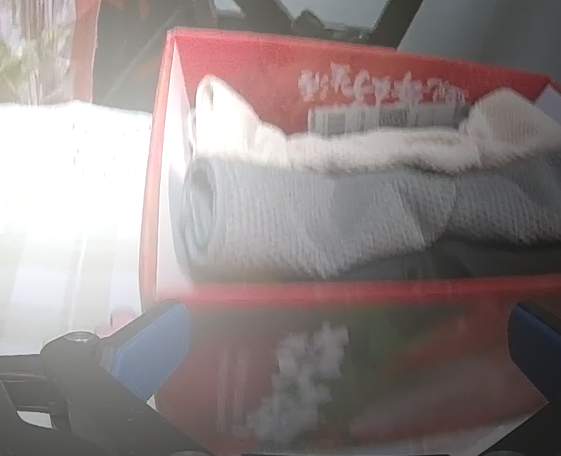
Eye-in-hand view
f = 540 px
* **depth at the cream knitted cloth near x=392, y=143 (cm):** 33.9
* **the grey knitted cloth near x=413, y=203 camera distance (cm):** 27.2
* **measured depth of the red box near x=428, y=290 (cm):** 18.9
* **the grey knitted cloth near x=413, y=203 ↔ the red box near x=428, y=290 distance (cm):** 9.1
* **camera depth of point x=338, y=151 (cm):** 32.8
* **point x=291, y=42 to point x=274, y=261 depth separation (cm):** 12.4
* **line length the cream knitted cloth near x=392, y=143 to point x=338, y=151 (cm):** 3.9
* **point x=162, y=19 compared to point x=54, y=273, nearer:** point x=54, y=273
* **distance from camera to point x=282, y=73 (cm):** 36.3
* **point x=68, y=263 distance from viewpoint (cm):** 34.5
